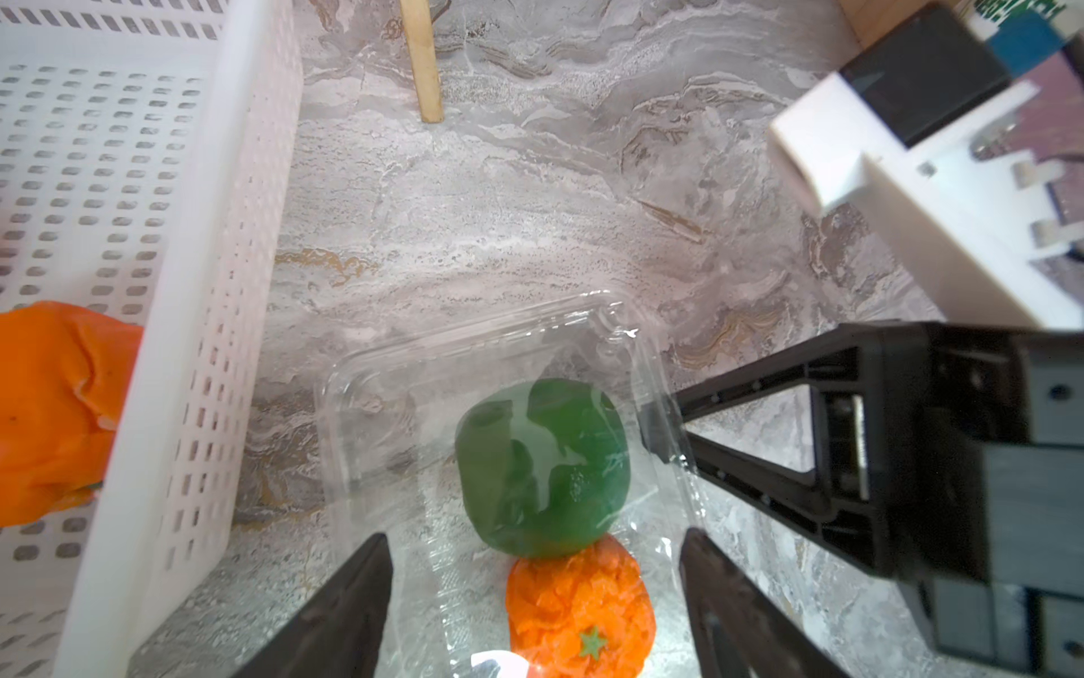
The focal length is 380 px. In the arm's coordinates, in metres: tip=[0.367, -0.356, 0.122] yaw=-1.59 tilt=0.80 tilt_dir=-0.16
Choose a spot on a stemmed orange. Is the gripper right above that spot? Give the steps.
Stemmed orange: pixel (581, 604)
Going straight down, the gripper lands at: (521, 524)
Offset right in the image ≈ 0.022 m
Offset up in the image ≈ -0.025 m
Image right, in the arm's axes = (cos(yaw), sin(yaw)) = (cos(-1.59), sin(-1.59)) = (-0.019, -1.000)
Image up, in the arm's axes = (-sin(yaw), cos(yaw)) = (1.000, -0.019)
Move = offset right × image right + offset up × image up = 0.022 × (-0.019, -1.000) + (-0.025) × (1.000, -0.019) = (-0.025, -0.022) m
New position = tip + move = (0.367, -0.356) + (-0.025, -0.022) = (0.342, -0.378) m
Length of the move = √((-0.025)² + (-0.022)²) = 0.033 m
Lined up (within 0.02 m)? 0.033 ≥ 0.02, so no
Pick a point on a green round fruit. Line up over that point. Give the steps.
Green round fruit: pixel (542, 469)
Going straight down, the gripper lands at: (521, 524)
Offset right in the image ≈ 0.008 m
Offset up in the image ≈ 0.018 m
Image right, in the arm's axes = (cos(yaw), sin(yaw)) = (cos(-1.59), sin(-1.59)) = (-0.019, -1.000)
Image up, in the arm's axes = (-sin(yaw), cos(yaw)) = (1.000, -0.019)
Move = offset right × image right + offset up × image up = 0.008 × (-0.019, -1.000) + 0.018 × (1.000, -0.019) = (0.018, -0.008) m
New position = tip + move = (0.367, -0.356) + (0.018, -0.008) = (0.385, -0.364) m
Length of the move = √(0.018² + (-0.008)²) = 0.01970 m
Already lined up (within 0.02 m)? 0.01970 < 0.02, so yes
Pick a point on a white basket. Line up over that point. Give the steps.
White basket: pixel (193, 352)
Going straight down, the gripper lands at: (521, 524)
Offset right in the image ≈ -0.094 m
Offset up in the image ≈ 0.047 m
Image right, in the arm's axes = (cos(yaw), sin(yaw)) = (cos(-1.59), sin(-1.59)) = (-0.019, -1.000)
Image up, in the arm's axes = (-sin(yaw), cos(yaw)) = (1.000, -0.019)
Move = offset right × image right + offset up × image up = -0.094 × (-0.019, -1.000) + 0.047 × (1.000, -0.019) = (0.049, 0.093) m
New position = tip + move = (0.367, -0.356) + (0.049, 0.093) = (0.416, -0.263) m
Length of the move = √(0.049² + 0.093²) = 0.105 m
Already lined up (within 0.02 m)? 0.105 ≥ 0.02, so no
